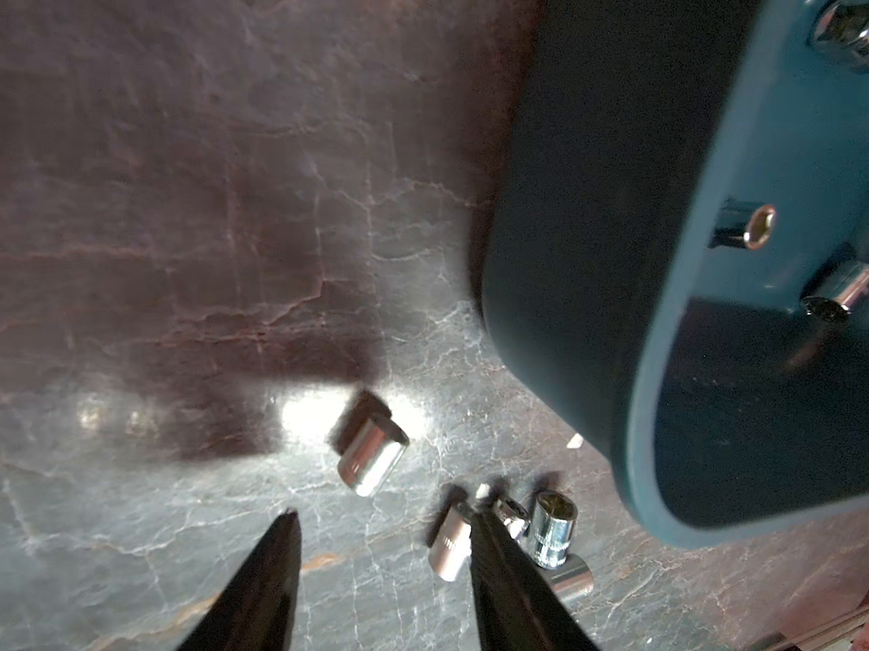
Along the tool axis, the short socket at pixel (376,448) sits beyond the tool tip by 1.9 centimeters.
